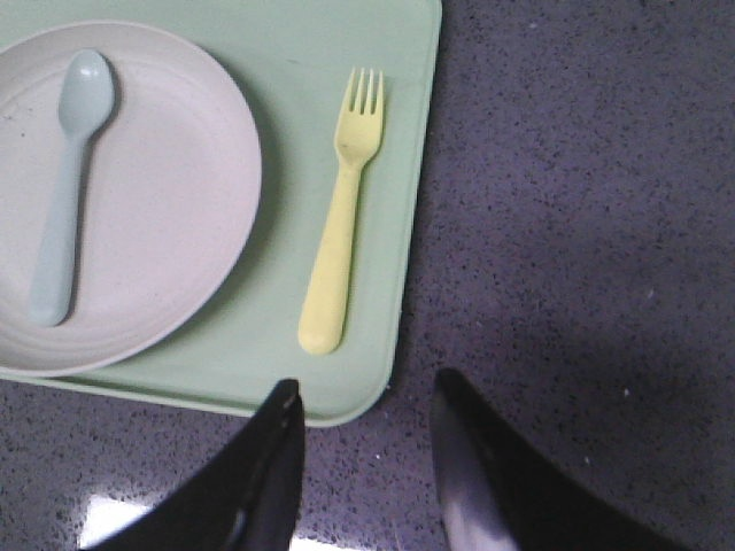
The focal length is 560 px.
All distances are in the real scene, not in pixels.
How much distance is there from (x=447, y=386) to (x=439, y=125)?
23.5cm

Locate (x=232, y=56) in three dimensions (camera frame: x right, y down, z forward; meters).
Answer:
(-0.078, -0.121, 0.336)

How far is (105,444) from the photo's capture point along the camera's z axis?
0.931ft

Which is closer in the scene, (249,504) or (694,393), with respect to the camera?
(249,504)

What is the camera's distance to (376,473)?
270mm

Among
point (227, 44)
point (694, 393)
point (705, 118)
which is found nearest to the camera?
point (694, 393)

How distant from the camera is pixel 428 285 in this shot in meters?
0.292

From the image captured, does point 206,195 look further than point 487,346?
Yes

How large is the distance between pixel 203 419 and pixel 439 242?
15.0 cm

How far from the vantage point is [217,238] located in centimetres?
30.3

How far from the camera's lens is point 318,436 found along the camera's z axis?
277mm

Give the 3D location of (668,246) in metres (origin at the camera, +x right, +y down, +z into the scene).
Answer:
(0.154, -0.008, 0.287)

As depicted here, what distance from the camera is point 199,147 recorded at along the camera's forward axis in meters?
0.320

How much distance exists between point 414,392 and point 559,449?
0.072 metres

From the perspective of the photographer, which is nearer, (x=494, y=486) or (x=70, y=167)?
(x=494, y=486)

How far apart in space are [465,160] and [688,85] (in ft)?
0.417

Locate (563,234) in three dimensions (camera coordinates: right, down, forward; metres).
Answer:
(0.103, -0.014, 0.293)

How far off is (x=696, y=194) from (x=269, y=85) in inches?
9.39

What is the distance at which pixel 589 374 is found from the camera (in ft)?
0.897

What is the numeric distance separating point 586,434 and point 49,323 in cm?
26.9

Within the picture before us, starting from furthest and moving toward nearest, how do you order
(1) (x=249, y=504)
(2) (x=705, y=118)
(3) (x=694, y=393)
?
(2) (x=705, y=118) → (3) (x=694, y=393) → (1) (x=249, y=504)

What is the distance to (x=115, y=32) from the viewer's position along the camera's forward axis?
0.323m

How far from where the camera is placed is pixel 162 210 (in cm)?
31.1
